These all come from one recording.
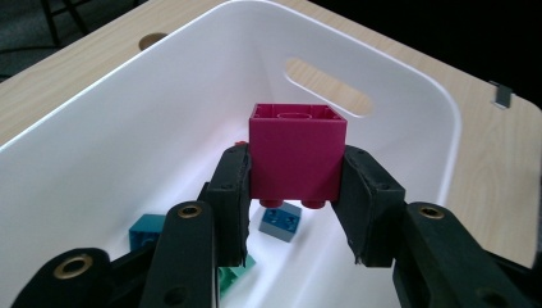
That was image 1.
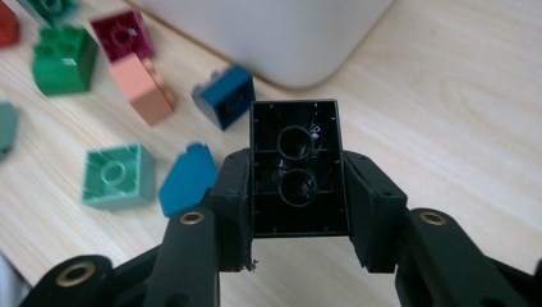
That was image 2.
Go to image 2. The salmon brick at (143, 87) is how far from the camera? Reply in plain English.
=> The distance from the camera to the salmon brick at (143, 87) is 16.5 cm.
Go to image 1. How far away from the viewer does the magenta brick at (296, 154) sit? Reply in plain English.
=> Relative to the camera, the magenta brick at (296, 154) sits at a depth of 8.4 cm.
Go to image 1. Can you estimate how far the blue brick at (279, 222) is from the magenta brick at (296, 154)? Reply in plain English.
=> The actual distance between the magenta brick at (296, 154) and the blue brick at (279, 222) is close to 16.5 cm.
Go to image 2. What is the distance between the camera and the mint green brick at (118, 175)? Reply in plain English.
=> Relative to the camera, the mint green brick at (118, 175) sits at a depth of 16.2 cm.
